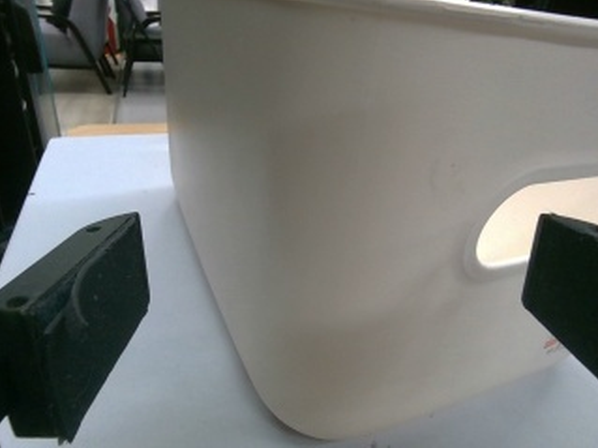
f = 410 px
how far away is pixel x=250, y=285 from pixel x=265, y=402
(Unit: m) The segment joining pixel x=265, y=402 and pixel x=250, y=285 has a length of 0.055 m.
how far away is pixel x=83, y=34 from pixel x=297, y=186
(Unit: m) The segment joining pixel x=297, y=186 and pixel x=83, y=34 has a length of 2.665 m.
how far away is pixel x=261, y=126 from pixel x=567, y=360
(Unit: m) The segment joining pixel x=567, y=360 and pixel x=261, y=126 has a length of 0.204 m.
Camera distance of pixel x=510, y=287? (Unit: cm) Looking through the camera, pixel x=510, y=287 is about 14.2 cm away.
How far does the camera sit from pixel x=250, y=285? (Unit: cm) The camera sees pixel x=250, y=285 at a depth of 14.6 cm.
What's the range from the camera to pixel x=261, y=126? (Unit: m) In camera coordinates, pixel x=261, y=126 has a depth of 0.110 m.
